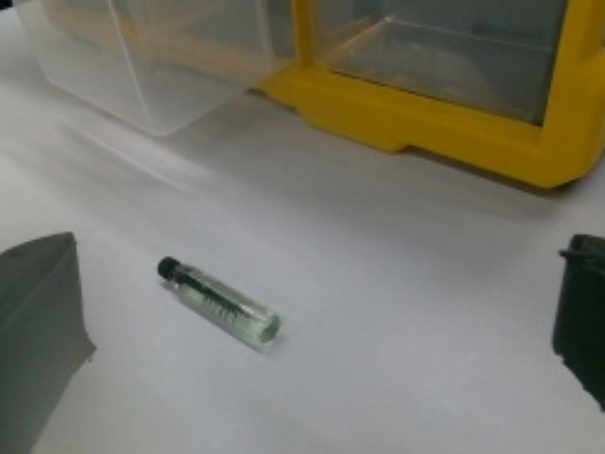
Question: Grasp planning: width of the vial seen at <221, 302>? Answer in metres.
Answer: around 0.014 metres

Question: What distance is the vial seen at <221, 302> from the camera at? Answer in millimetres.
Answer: around 179 millimetres

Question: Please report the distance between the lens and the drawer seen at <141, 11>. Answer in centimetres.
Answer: around 19.9 centimetres

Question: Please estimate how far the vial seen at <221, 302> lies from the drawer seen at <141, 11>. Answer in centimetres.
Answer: around 11.2 centimetres

